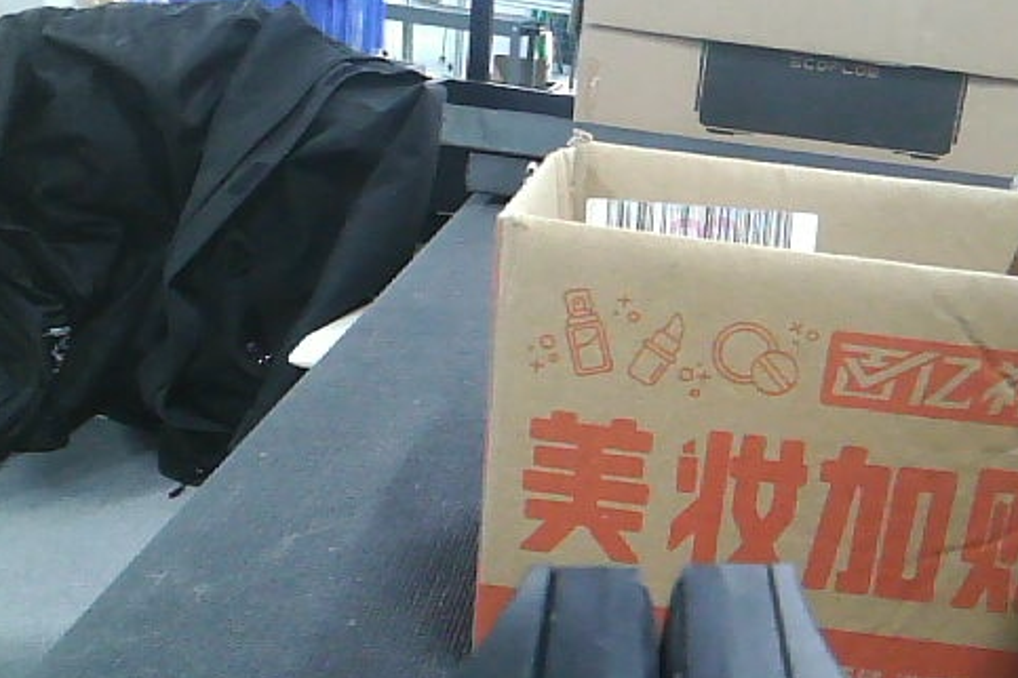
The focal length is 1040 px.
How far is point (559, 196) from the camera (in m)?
0.41
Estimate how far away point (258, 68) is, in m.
1.11
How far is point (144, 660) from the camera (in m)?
0.35
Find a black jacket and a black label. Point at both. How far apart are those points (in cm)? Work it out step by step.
Black jacket: at (182, 215), depth ≈ 106.1 cm
Black label: at (831, 97), depth ≈ 92.6 cm
Difference in the image plane ≈ 63.7 cm
Depth difference = 106.1 - 92.6 = 13.5 cm
Total distance = √(difference in the image plane² + depth difference²) = √(63.7² + 13.5²) = 65.1 cm
